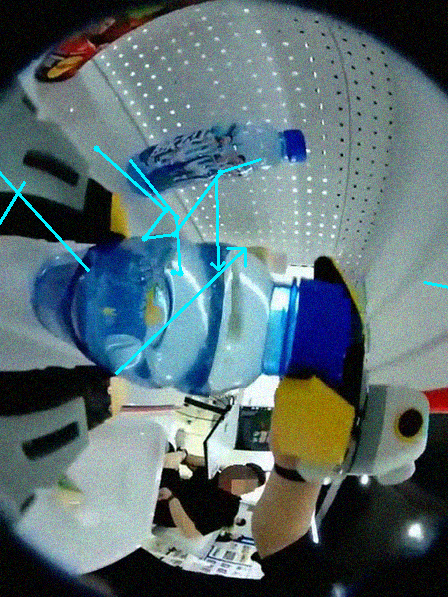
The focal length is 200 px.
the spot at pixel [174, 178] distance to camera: 7.2 inches
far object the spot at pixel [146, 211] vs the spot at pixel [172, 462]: The spot at pixel [172, 462]
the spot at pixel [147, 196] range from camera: 8.5 inches
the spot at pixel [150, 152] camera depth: 6.6 inches
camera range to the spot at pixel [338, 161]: 7.3 inches
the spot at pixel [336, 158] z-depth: 7.1 inches
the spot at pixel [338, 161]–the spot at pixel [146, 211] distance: 11.3 inches
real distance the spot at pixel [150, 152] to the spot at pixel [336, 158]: 9.7 inches
